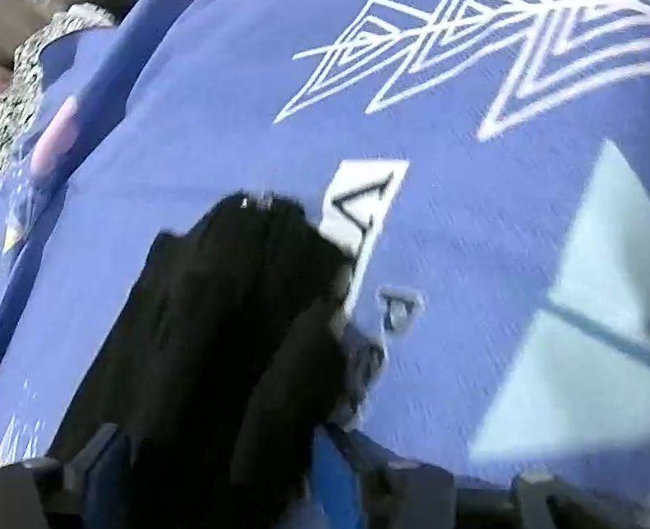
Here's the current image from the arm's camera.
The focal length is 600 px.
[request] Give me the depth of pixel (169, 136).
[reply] 0.383 m.
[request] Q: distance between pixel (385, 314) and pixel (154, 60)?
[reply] 0.417 m or so.
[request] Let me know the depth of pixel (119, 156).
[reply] 0.459 m from the camera.
